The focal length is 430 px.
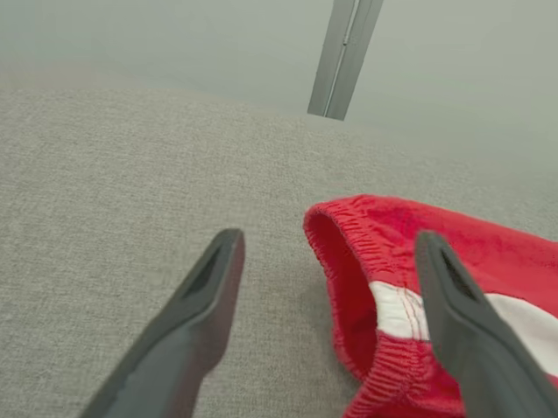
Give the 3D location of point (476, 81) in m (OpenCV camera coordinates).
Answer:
(0.358, -0.232, 0.745)

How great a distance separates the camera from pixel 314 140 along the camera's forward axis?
1.302 ft

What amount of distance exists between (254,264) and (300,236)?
41 millimetres

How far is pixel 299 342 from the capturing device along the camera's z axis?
21.4cm

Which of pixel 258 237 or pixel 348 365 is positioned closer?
pixel 348 365

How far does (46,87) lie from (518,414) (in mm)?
428

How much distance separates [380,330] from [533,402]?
0.090m

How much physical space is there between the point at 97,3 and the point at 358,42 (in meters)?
0.422

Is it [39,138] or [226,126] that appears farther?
[226,126]

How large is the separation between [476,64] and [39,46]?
0.742m

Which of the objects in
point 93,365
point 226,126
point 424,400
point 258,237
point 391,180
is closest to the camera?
point 424,400

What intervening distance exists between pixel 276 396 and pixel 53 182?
0.631 feet

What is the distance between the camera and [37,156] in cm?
29.6

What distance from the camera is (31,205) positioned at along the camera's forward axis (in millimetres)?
257

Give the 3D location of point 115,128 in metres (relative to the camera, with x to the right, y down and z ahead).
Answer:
(-0.126, -0.063, 0.345)

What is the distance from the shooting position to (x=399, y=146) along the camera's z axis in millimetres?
436

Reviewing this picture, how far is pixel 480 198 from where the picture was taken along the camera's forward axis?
1.208 feet

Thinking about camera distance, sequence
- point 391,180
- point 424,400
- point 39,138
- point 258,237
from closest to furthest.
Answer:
point 424,400
point 258,237
point 39,138
point 391,180

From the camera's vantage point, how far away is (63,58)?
0.742 meters

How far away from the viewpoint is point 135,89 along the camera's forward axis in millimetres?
421

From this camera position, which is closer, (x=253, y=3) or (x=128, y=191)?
(x=128, y=191)

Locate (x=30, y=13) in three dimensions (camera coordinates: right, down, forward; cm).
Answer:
(-39.3, -31.2, 70.7)

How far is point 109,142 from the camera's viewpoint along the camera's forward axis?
0.326 m
